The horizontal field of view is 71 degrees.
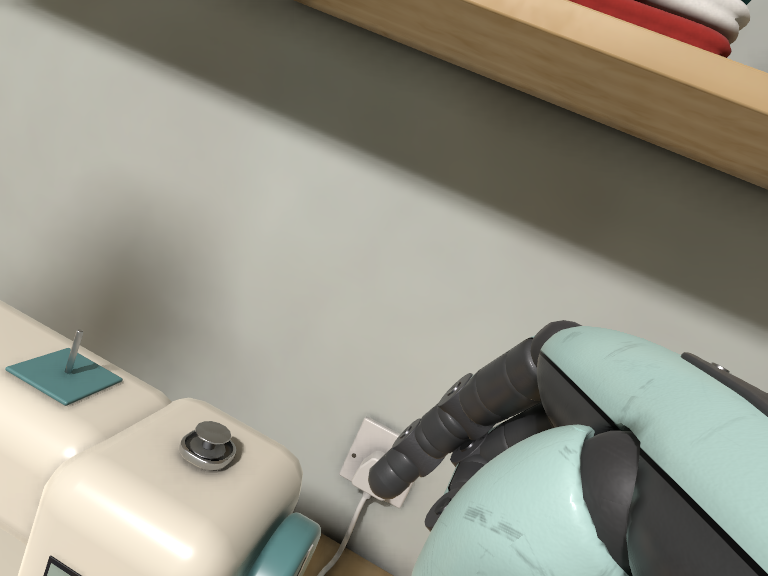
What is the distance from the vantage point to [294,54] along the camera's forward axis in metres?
0.611

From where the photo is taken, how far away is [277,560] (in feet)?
0.955

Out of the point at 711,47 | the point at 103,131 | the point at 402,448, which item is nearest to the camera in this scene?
the point at 402,448

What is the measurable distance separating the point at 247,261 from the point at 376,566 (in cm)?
41.3

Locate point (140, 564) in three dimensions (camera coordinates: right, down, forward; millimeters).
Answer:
(-117, 133, 259)

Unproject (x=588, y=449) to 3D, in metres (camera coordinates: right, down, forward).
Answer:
(0.029, 0.023, 0.075)

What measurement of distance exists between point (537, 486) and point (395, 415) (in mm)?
586

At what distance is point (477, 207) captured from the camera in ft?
1.919

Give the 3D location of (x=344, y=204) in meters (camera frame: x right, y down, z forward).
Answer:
(-0.046, -0.097, 0.622)

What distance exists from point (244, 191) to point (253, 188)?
13 millimetres

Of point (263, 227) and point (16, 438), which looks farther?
point (263, 227)

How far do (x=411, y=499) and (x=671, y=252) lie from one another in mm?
406

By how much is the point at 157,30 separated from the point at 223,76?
104 mm

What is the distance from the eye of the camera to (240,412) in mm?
699

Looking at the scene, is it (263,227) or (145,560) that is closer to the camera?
(145,560)

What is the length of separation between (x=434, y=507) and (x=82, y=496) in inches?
8.59

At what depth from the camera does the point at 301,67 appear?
611 mm

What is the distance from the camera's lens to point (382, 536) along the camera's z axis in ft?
2.208

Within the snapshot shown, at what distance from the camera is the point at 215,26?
63.0 cm

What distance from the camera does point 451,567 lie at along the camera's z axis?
0.254ft

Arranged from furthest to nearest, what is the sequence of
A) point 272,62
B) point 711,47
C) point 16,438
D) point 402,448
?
point 272,62, point 711,47, point 16,438, point 402,448

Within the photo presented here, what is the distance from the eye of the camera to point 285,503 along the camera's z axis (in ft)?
1.080

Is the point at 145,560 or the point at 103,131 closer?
the point at 145,560
